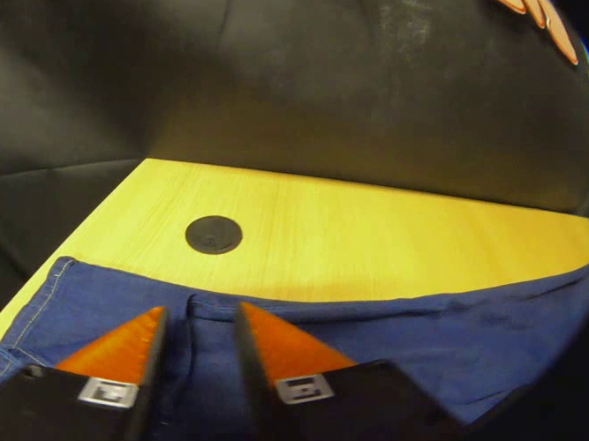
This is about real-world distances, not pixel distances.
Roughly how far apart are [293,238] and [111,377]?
8.06 inches

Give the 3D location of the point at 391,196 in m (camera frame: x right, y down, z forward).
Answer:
(0.123, -0.030, 0.339)

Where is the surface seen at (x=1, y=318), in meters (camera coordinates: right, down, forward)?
(-0.201, 0.097, 0.111)

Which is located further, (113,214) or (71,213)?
(71,213)

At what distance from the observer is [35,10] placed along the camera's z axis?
0.123m

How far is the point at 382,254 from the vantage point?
25.9 cm

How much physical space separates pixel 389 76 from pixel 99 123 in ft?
1.084

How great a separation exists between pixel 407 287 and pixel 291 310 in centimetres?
11.5

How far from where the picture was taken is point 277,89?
0.244 meters

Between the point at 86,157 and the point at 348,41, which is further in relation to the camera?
the point at 86,157

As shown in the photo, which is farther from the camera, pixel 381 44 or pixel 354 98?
pixel 354 98

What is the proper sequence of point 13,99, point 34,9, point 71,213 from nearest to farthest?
1. point 34,9
2. point 13,99
3. point 71,213

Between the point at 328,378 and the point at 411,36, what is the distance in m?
0.286

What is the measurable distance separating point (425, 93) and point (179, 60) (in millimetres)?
248

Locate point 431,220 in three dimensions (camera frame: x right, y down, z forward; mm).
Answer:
(167, 5, 311)

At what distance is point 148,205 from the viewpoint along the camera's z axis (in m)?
0.261

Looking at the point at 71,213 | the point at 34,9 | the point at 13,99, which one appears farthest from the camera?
the point at 71,213

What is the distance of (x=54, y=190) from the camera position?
0.929ft

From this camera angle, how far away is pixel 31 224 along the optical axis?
0.975ft

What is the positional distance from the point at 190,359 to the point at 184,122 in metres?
0.263

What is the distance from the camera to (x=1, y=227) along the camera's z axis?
27.5 centimetres

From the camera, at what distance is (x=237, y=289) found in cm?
20.5

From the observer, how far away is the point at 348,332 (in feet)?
0.596
